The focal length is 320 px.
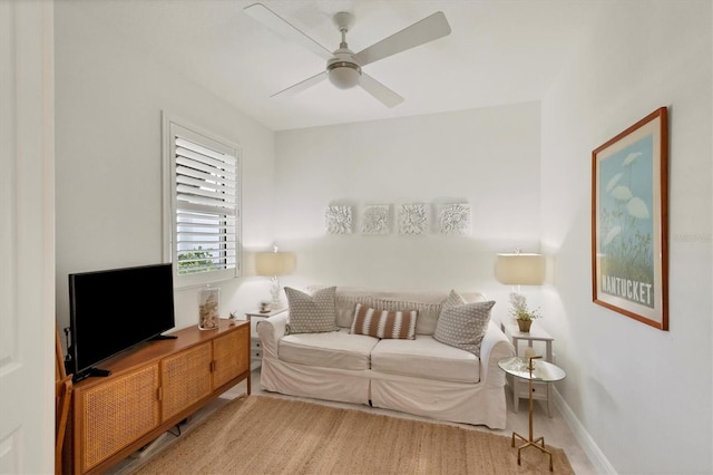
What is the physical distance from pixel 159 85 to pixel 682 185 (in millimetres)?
3326

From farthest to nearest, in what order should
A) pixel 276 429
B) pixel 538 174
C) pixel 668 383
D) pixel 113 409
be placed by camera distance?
pixel 538 174, pixel 276 429, pixel 113 409, pixel 668 383

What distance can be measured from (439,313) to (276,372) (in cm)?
161

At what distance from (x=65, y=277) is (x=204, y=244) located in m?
1.17

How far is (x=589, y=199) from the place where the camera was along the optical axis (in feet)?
7.10

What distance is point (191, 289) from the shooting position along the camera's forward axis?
114 inches

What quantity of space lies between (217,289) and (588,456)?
289 cm

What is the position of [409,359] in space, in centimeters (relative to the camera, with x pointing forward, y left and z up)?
(258, -42, -97)

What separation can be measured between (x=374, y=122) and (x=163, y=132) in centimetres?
219

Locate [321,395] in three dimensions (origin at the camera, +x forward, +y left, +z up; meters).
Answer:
(2.79, 0.30, -1.36)

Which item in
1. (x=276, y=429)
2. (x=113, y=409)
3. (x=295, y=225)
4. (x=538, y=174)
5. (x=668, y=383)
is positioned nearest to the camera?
(x=668, y=383)

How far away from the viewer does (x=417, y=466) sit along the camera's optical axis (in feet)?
6.57

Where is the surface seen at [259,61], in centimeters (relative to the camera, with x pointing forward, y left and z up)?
(254, 77, 138)

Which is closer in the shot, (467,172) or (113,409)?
(113,409)

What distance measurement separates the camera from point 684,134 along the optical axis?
51.3 inches

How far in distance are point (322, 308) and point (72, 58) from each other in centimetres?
258

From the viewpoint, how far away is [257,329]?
9.77ft

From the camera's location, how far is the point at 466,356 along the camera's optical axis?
2529 mm

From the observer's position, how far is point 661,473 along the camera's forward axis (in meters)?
1.41

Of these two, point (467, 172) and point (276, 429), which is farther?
point (467, 172)

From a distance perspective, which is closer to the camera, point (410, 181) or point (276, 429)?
point (276, 429)

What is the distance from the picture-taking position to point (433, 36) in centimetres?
174

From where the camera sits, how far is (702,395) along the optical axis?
1205 mm
